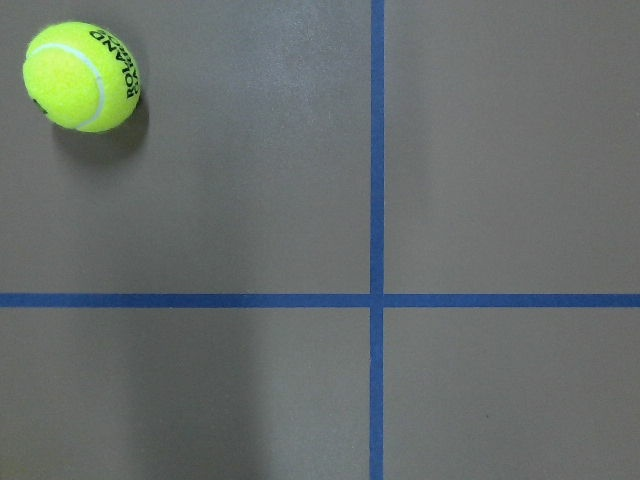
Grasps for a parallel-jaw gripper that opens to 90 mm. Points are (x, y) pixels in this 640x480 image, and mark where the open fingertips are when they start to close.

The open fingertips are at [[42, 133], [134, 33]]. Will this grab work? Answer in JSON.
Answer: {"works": true}

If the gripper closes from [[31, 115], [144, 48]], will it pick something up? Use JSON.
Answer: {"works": true}

